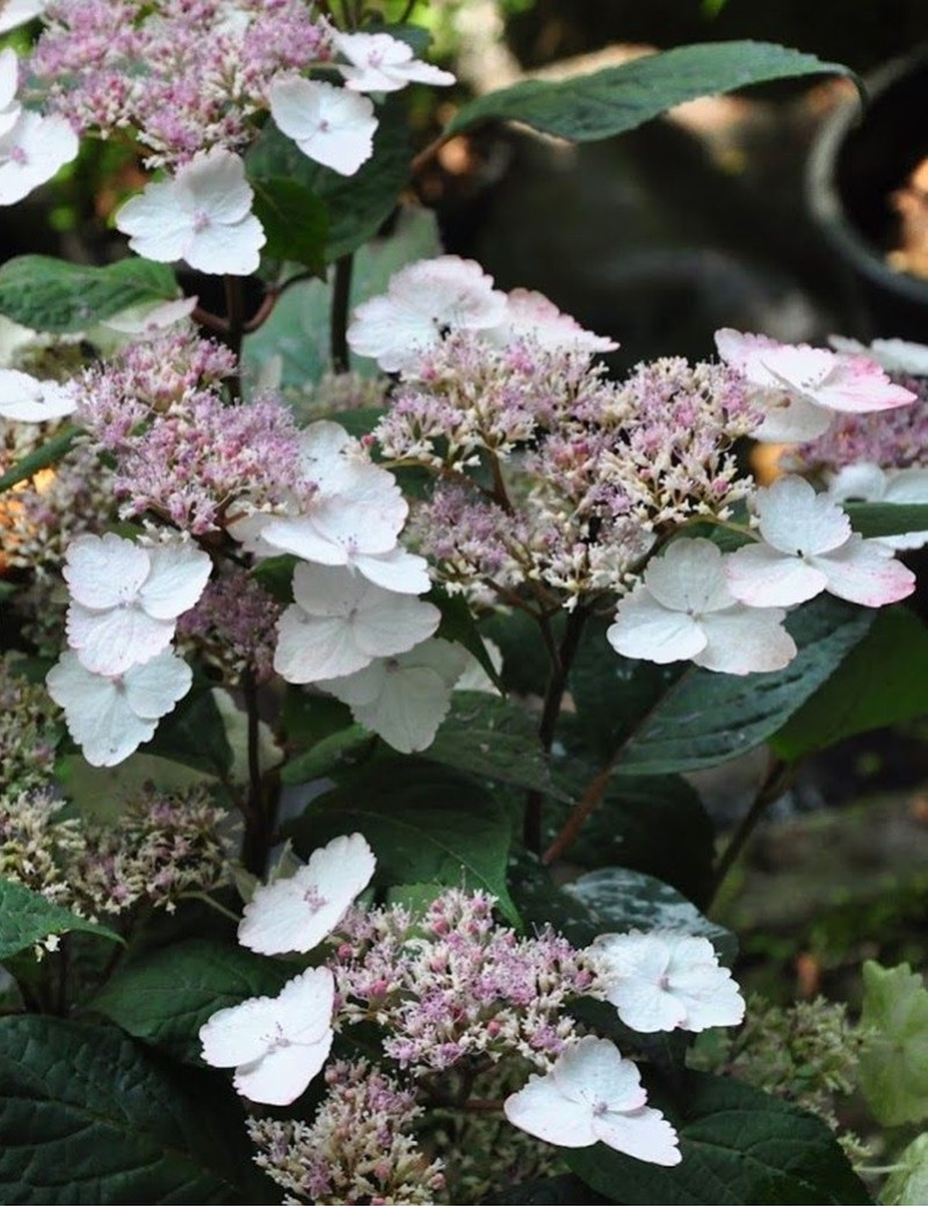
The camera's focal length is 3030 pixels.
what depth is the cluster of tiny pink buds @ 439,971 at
0.505 meters or so.
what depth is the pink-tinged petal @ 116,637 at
0.525 meters or so.
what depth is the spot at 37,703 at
0.562 meters or so.
